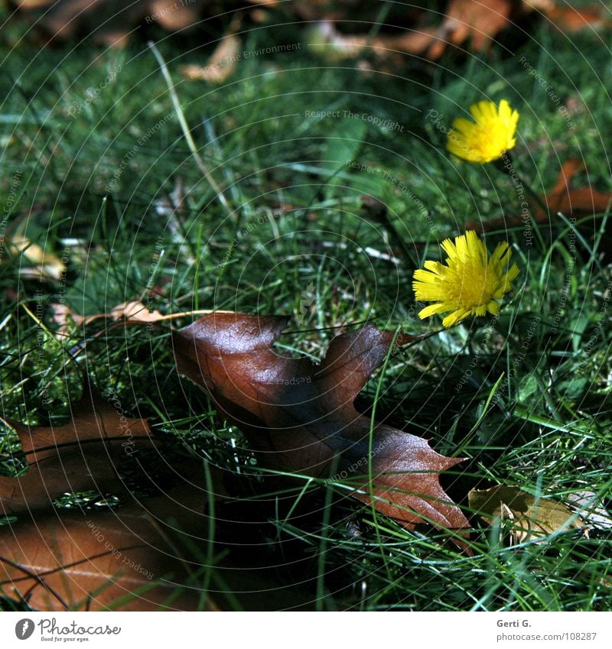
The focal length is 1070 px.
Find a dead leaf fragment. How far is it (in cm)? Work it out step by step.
Position in the image: (317, 411)
Edge pixels: (188, 326), (466, 519)
Apparent size = √((466 - 188)² + (519 - 326)²) = 338 px
True size ≈ 10.0 cm
Depth = focal length · true size / apparent size = 1070 · 10.0 / 338 = 31.7 cm
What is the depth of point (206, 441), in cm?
33.0
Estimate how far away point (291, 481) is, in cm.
31.2
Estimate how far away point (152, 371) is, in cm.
35.9
